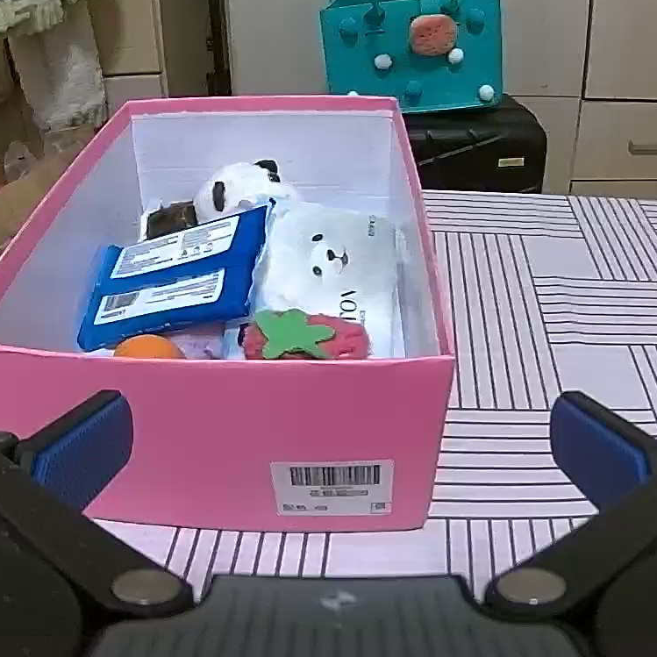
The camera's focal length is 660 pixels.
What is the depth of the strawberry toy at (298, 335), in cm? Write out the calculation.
True size ≈ 6.3 cm
Edges: (241, 335), (367, 335)
Apparent size = 367 - 241 = 126 px
Depth = focal length * true size / apparent size = 660 * 6.3 / 126 = 33.0 cm
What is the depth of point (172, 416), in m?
0.241
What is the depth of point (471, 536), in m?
0.280
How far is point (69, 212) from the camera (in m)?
0.372
